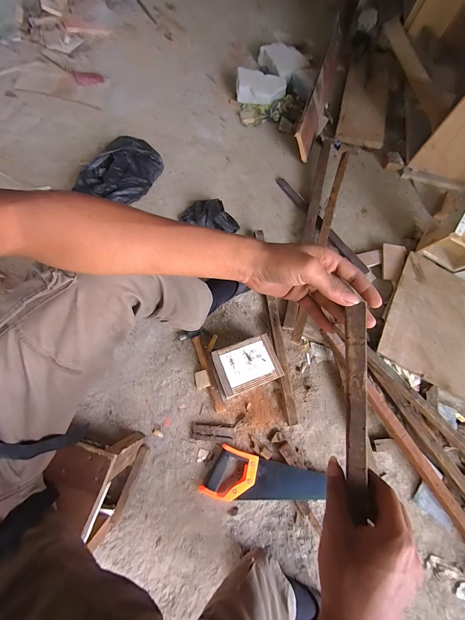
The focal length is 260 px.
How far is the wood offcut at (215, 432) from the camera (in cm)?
69.2
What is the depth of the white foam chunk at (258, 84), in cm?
104.3
